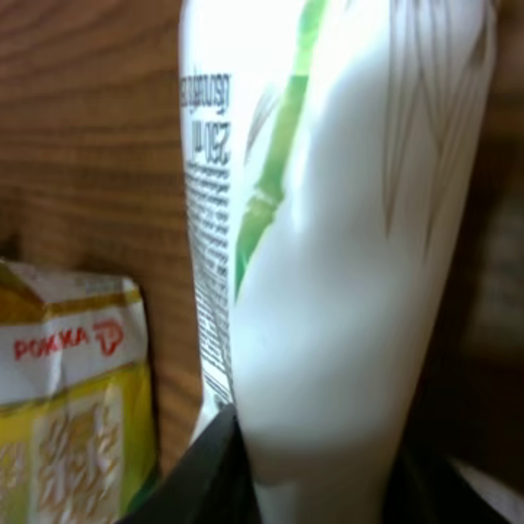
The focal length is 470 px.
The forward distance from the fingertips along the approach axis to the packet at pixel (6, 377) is 1.0 centimeters.
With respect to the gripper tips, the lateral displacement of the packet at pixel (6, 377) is 6.7 centimeters left.
